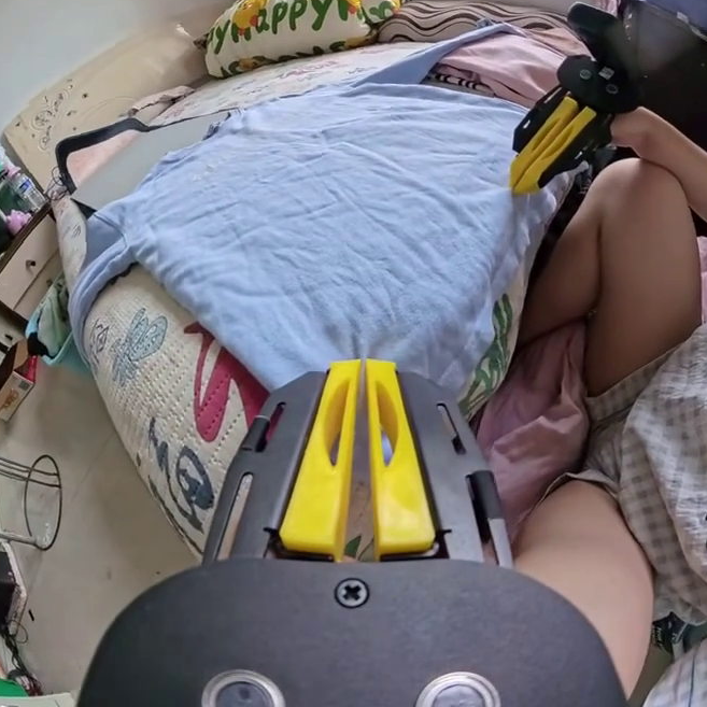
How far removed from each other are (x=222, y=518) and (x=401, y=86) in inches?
24.25

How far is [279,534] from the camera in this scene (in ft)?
0.204

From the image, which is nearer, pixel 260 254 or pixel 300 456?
pixel 300 456

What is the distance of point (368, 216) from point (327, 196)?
56mm

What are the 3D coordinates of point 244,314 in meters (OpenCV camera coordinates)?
(-0.075, -0.027, 0.200)

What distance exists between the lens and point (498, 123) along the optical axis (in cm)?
29.7

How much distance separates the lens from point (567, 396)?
1.224 ft

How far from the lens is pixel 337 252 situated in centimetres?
21.8

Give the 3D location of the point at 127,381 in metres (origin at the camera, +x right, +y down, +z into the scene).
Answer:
(-0.203, 0.025, 0.228)

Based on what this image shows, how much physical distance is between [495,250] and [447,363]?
104 millimetres

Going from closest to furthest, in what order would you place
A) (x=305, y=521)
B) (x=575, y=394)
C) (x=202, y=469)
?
(x=305, y=521), (x=202, y=469), (x=575, y=394)

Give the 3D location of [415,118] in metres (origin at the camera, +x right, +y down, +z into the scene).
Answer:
(0.079, -0.305, 0.319)

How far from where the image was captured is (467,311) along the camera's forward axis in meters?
0.194

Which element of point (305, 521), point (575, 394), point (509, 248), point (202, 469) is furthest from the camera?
point (575, 394)

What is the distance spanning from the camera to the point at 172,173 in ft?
1.349

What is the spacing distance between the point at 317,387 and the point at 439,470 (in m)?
0.050

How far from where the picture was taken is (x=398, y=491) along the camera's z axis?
2.79 inches

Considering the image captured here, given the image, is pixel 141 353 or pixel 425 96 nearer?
pixel 141 353

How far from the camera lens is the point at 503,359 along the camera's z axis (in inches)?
11.51

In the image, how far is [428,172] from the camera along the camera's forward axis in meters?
0.254

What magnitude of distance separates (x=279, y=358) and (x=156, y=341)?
5.45 inches

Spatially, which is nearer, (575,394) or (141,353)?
(141,353)

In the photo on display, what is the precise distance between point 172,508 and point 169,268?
0.208 metres
